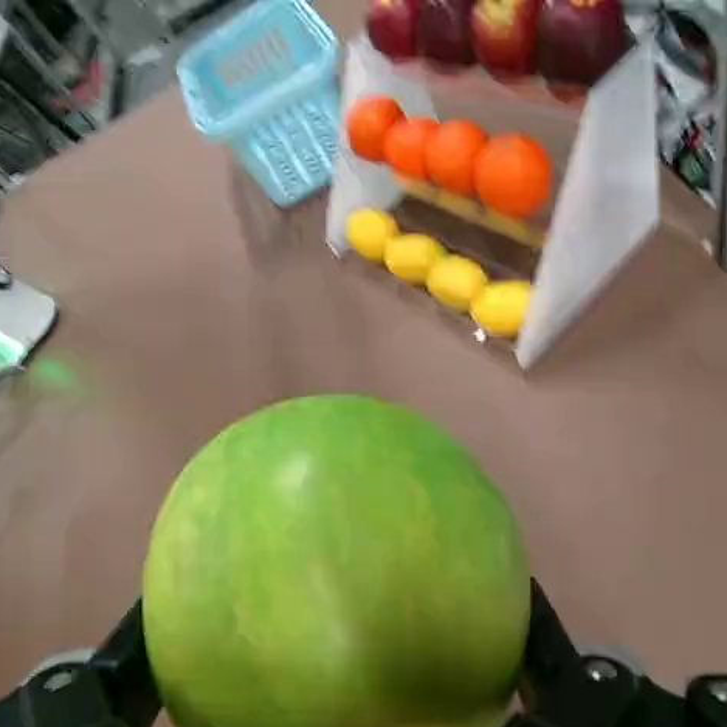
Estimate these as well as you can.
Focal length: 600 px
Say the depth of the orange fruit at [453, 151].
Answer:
63cm
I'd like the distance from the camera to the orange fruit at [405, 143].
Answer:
68cm
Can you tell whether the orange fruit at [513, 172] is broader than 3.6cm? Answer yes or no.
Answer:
Yes
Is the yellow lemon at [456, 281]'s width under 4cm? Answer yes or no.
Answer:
No
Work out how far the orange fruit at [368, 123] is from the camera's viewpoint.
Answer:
71cm
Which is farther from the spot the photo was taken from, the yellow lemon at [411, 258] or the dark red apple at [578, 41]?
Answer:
The yellow lemon
